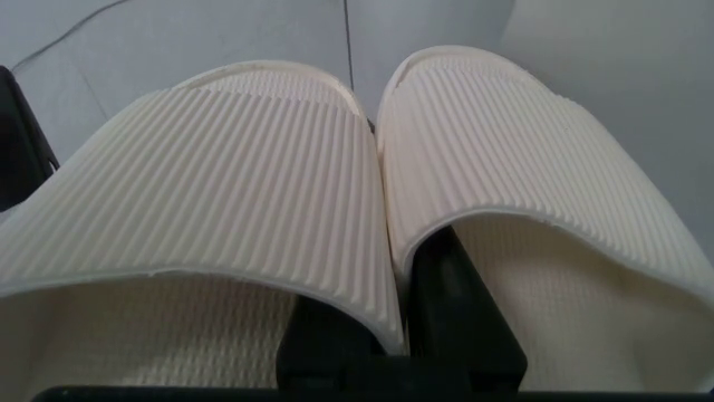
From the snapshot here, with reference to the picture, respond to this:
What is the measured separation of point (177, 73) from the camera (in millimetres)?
864

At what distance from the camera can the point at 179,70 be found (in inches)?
34.17

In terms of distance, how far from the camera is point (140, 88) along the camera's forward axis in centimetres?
85.3

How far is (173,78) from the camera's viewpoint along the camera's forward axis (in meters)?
0.85

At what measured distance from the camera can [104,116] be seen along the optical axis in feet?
2.77
